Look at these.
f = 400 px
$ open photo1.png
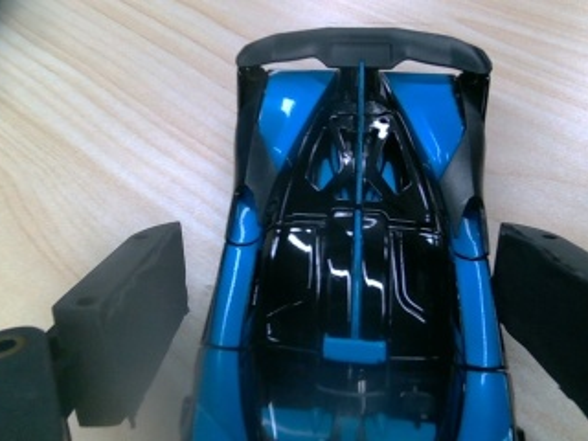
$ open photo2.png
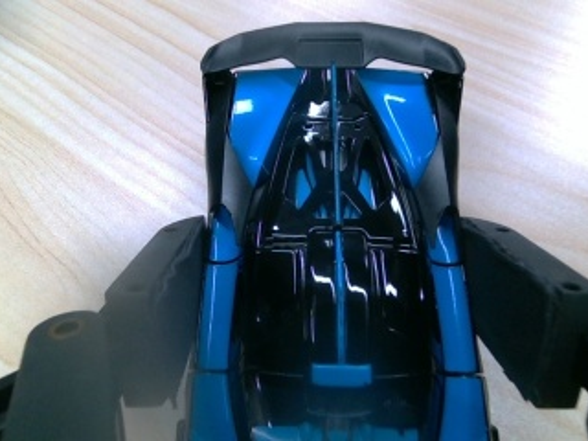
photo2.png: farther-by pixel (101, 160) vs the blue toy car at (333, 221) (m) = 0.064
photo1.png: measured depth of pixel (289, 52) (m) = 0.092
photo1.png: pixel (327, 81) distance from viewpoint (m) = 0.088
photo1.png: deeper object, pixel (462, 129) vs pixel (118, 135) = pixel (118, 135)
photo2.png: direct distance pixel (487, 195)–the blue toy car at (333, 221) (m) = 0.083
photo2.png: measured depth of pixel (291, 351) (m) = 0.076
